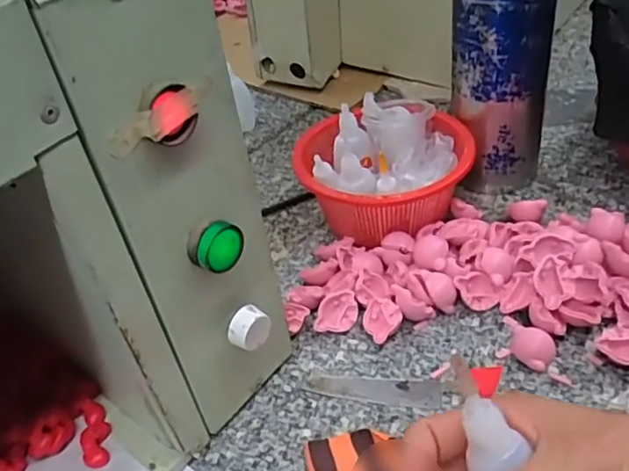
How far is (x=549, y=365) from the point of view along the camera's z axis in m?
0.410

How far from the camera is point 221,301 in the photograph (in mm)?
365

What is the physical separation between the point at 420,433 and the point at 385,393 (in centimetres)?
15.6

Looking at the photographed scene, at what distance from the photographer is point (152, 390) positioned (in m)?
0.342

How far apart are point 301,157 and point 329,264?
9.5 cm

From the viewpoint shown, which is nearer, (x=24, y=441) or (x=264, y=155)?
(x=24, y=441)

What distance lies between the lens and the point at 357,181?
0.499 meters

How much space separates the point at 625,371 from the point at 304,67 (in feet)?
1.612

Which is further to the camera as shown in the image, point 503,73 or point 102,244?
point 503,73

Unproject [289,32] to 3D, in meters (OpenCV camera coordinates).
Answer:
(-0.029, -0.237, 0.713)

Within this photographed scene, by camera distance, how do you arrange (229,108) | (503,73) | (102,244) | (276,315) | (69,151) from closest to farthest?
1. (69,151)
2. (102,244)
3. (229,108)
4. (276,315)
5. (503,73)

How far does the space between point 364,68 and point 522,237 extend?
0.393m

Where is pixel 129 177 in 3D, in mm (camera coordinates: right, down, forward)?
(-85, -27, 279)

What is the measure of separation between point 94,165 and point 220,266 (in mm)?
90

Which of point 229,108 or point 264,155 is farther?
point 264,155

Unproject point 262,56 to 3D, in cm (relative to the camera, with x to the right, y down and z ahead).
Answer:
(-6.5, -22.1, 75.6)

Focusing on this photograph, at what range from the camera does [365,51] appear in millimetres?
774

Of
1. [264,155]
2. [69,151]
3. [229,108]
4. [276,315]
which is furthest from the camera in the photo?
[264,155]

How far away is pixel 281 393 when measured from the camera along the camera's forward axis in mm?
424

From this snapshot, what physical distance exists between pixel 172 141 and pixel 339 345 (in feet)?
0.733

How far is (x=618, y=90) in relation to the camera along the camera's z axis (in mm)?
505

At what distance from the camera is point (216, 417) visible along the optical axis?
15.87 inches

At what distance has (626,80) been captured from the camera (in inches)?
19.73
